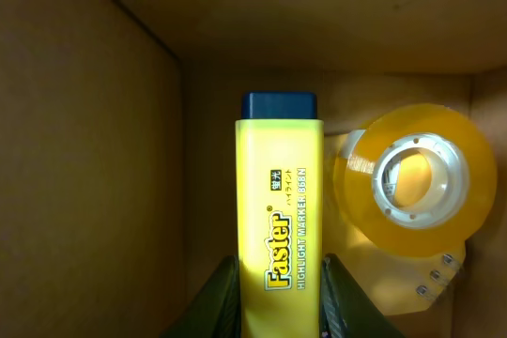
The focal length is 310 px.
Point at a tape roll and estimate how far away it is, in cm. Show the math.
Position in the image: (415, 188)
Edges: (362, 230), (476, 129)
Apparent size = √((476 - 362)² + (230 - 129)²) = 152 px
Actual size ≈ 5.3 cm
Distance from the camera = focal length · actual size / apparent size = 310 · 5.3 / 152 = 10.8 cm
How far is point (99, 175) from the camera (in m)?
0.071
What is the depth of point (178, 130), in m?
0.124
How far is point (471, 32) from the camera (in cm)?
8.4
